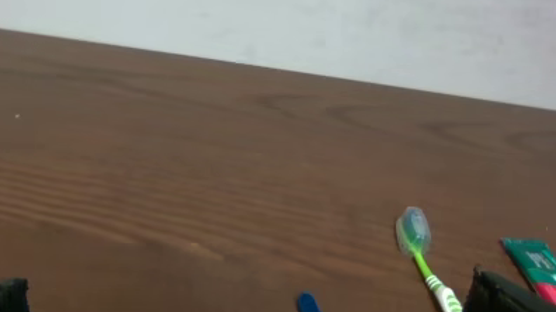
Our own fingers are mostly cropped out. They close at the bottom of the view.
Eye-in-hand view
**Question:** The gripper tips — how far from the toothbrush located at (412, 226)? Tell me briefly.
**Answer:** 28.2 centimeters.

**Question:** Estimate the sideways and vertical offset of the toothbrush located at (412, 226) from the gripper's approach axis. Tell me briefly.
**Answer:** Move 13.1 centimeters to the right and 13.9 centimeters down.

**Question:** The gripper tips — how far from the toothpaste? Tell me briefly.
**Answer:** 34.0 centimeters.

